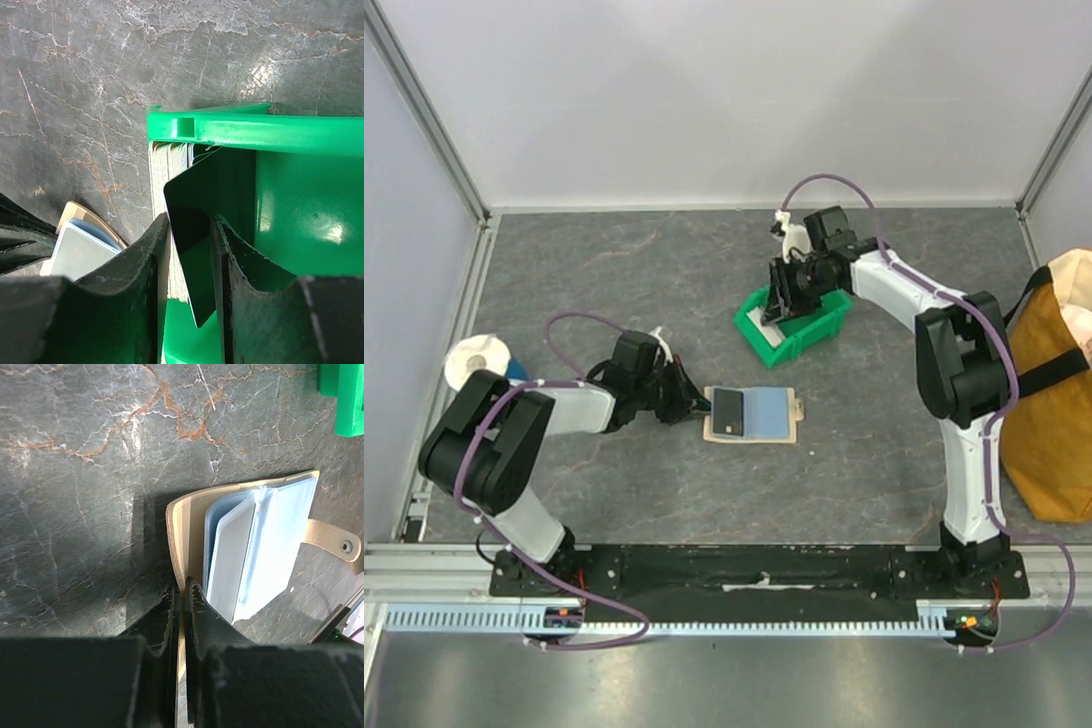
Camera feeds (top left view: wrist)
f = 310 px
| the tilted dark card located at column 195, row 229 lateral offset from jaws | Right by 3 millimetres |
